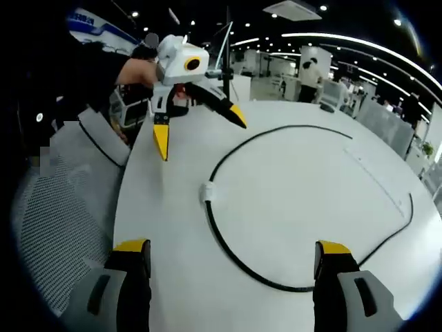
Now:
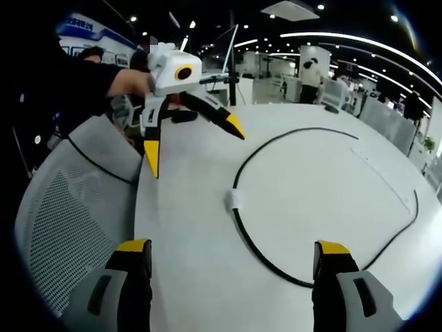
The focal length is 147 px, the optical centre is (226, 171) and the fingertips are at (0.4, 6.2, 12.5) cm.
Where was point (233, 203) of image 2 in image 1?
[206, 195]
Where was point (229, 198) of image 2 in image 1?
[203, 191]
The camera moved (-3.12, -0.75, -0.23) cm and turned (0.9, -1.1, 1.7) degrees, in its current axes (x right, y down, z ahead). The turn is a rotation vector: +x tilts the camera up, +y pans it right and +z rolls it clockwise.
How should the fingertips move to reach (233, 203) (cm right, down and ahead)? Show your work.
In image 1: (206, 195)
Lens distortion: small
Without the rotation = (206, 195) rotated by (-0.9, 1.1, -1.7) degrees = (210, 198)
Parallax in x = 210 - 233 = -23 px
Pixels from centre = 210 - 226 = -16 px
Depth = (focal length * move right - pixels from centre * move ahead) / parallax = (147 * (-3.12) - (-16) * (-0.23)) / (-23) = (-458.64 - 3.68) / (-23) = -462.32 / (-23) = 20.1 cm
Right of the camera = (x - centre x) * depth / focal length = (233 - 226) * 20.1 / 147 = 1.0 cm
Down from the camera = (y - centre y) * depth / focal length = (203 - 171) * 20.1 / 147 = 4.4 cm
From the fingertips = (right, down, depth) - fingertips = (1.0, 4.4, 20.1) - (0.4, 6.2, 12.5) = (0.6, -1.8, 7.6) cm
Between the fingers? no
